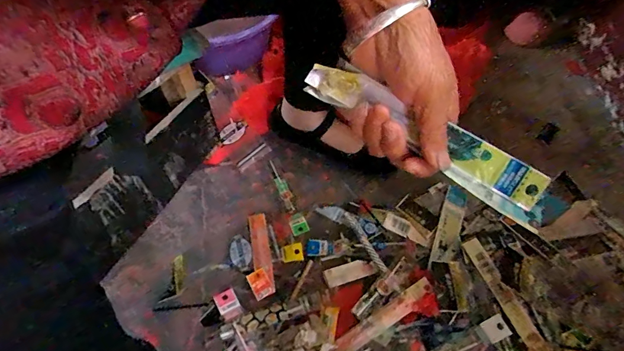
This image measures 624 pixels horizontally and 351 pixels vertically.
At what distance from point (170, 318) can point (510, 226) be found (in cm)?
50.1

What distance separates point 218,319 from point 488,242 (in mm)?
376

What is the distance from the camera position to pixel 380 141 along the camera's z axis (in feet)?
0.819

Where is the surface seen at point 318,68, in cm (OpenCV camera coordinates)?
(0.5, -7.4, 25.9)

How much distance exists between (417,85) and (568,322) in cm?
43.8

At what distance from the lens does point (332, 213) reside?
0.592 metres

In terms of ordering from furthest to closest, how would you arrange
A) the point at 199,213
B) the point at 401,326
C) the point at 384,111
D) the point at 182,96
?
1. the point at 199,213
2. the point at 182,96
3. the point at 401,326
4. the point at 384,111

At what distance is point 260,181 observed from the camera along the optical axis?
0.642m

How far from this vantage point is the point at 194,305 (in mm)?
520

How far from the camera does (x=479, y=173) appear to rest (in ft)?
0.812

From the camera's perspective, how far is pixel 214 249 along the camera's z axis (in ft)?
1.861

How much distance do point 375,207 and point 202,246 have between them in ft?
0.896

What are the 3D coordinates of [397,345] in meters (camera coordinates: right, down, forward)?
(0.109, 0.216, 0.482)

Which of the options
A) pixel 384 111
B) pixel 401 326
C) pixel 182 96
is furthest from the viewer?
pixel 182 96

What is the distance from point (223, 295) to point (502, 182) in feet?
1.301

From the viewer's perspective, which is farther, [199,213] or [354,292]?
[199,213]

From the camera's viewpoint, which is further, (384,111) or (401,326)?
(401,326)

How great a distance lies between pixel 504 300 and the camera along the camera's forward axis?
47.8 cm

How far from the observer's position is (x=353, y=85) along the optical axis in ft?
0.840

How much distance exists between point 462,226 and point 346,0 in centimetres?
40.0

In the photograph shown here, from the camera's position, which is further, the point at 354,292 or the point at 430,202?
the point at 430,202

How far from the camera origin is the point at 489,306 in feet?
1.563

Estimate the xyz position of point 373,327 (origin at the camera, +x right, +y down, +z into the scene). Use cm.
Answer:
(7.7, 18.9, 47.3)
